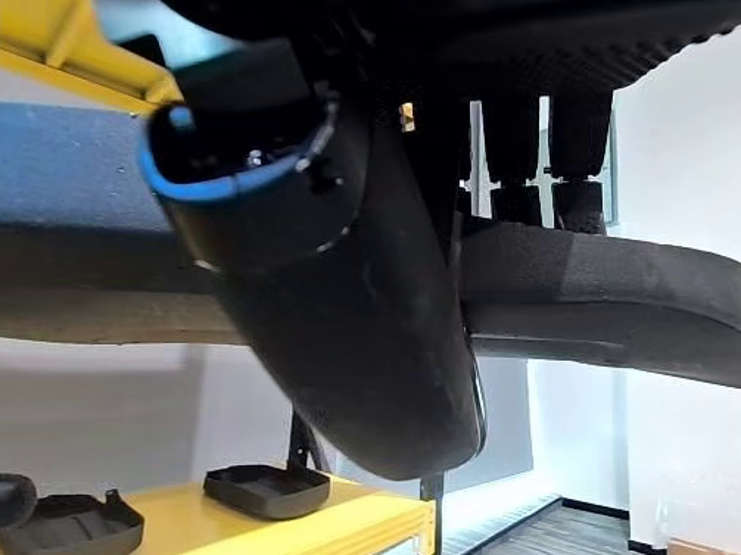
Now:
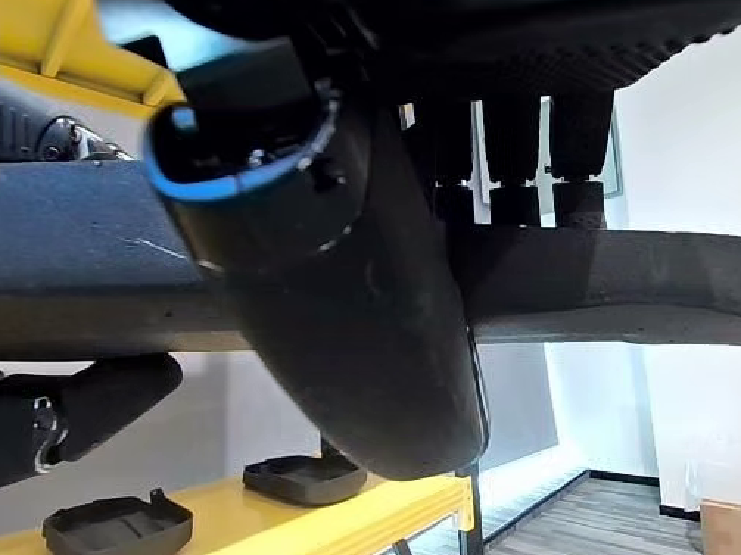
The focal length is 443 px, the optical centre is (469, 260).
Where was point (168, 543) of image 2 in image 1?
[118, 548]
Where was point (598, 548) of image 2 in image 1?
out of view
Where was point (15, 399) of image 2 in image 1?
out of view
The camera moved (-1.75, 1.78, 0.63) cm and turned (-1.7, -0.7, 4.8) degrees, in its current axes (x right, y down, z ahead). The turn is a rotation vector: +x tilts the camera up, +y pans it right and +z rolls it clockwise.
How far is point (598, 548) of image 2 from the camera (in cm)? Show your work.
In image 1: out of view, so can't triangulate
Estimated depth ≈ 152.8 cm
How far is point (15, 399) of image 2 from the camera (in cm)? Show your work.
In image 1: out of view, so can't triangulate
Estimated depth ≈ 10.5 cm
